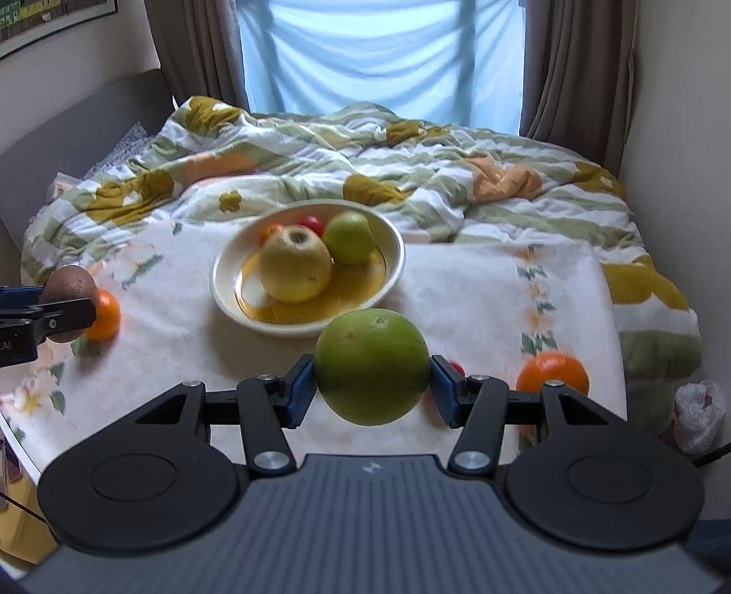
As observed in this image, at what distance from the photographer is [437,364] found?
0.408 feet

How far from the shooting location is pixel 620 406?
0.21 meters

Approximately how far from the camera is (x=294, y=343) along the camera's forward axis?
0.957 ft

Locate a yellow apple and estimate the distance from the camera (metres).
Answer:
(295, 265), 0.288 metres

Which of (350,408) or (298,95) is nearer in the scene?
(350,408)

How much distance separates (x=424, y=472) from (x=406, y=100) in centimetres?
154.7

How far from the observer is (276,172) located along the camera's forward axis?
91.2 centimetres

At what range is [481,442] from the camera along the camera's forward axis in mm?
63

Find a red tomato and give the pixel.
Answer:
(313, 223)

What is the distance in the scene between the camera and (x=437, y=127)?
3.716 ft

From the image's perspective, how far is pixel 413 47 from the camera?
3.872 feet

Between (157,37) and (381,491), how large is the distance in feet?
6.30

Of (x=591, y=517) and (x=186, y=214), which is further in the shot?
(x=186, y=214)

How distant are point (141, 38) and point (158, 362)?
176.0 centimetres

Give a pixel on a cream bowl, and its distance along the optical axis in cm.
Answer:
(229, 293), 31.7 cm

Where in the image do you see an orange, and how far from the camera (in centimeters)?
(553, 370), 21.3 centimeters

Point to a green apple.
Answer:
(373, 366)

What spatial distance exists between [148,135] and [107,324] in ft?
4.71

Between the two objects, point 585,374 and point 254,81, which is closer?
point 585,374

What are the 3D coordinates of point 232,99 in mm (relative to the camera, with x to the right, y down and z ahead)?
(-648, -851, 1348)

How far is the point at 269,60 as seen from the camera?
1.33 metres

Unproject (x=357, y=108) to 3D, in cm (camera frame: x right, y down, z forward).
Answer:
(-4.9, -66.6, 120.5)
